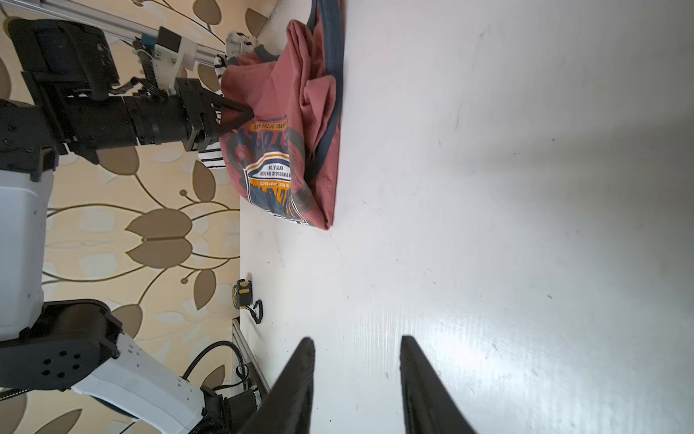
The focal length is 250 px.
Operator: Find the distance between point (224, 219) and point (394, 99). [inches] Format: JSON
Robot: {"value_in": 28.0}
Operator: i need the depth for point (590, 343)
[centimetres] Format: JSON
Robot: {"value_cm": 11.4}
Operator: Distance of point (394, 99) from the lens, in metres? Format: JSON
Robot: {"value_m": 0.211}
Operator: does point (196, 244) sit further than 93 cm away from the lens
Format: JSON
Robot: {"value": false}
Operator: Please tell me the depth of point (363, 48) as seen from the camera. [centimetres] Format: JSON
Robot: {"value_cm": 24.1}
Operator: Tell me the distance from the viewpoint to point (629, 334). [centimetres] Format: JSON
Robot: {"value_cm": 10.4}
